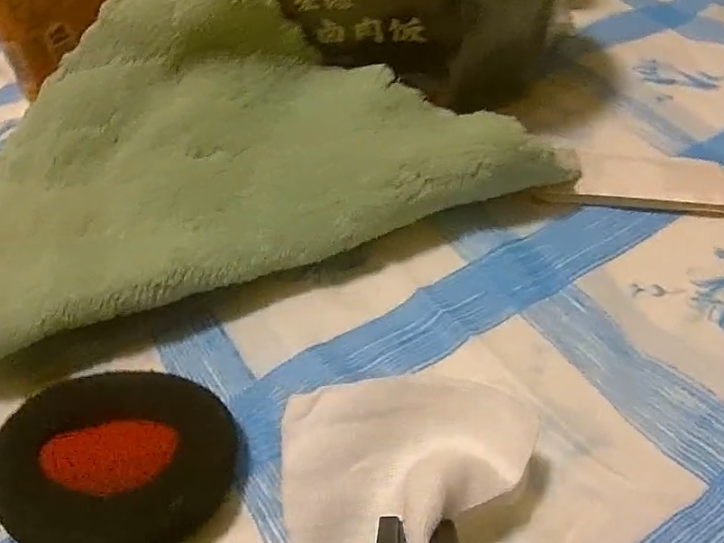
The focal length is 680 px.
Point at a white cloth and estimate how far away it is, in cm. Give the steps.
Pixel: (423, 452)
Opposite edges: (282, 458), (516, 488)
Apparent size = sqrt((516 - 282)^2 + (488 - 458)^2) = 236 px
Real size: about 6.0 cm
Depth = focal length * real size / apparent size = 680 * 6.0 / 236 = 17.3 cm
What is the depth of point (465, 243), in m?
0.25
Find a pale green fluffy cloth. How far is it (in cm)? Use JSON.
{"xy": [192, 151], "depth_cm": 23.8}
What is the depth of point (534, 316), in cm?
22.6
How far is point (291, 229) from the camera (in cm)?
22.7
